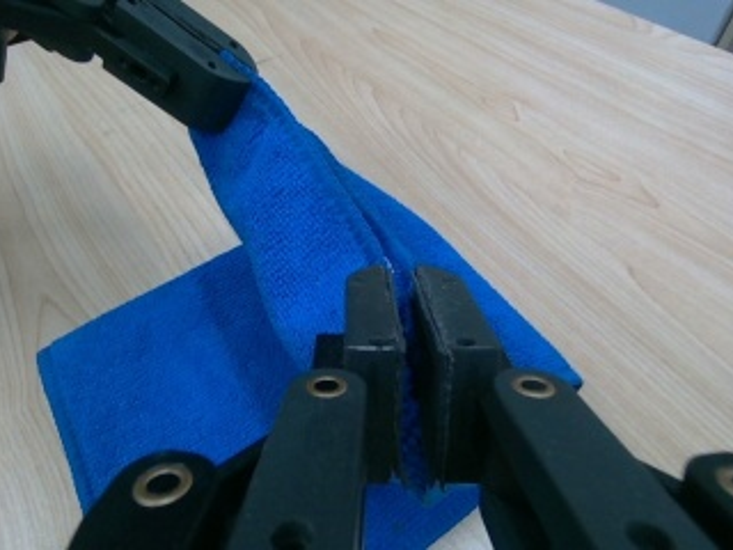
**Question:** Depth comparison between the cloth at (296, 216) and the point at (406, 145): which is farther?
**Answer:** point at (406, 145)

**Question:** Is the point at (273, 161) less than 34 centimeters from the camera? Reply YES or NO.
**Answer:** YES

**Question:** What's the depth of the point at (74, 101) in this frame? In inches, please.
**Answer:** 13.3

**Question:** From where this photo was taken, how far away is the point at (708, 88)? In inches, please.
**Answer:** 13.4

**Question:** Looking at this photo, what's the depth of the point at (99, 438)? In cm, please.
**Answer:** 17.8

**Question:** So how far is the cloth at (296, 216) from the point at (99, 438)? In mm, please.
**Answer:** 118

